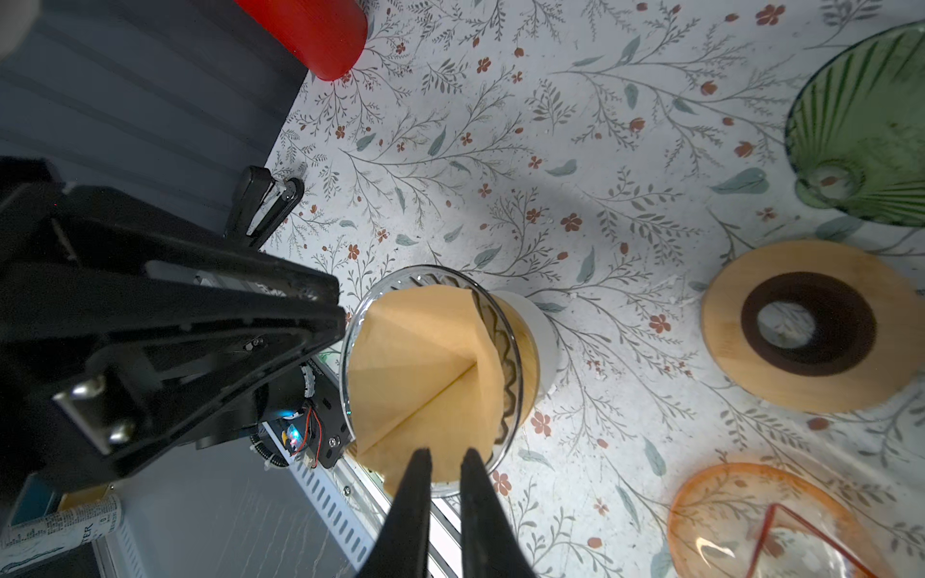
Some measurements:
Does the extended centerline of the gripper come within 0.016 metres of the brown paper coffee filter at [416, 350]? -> nope
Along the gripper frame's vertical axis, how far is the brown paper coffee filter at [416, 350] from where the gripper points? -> down 0.027 metres
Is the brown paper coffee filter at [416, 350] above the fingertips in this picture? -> yep
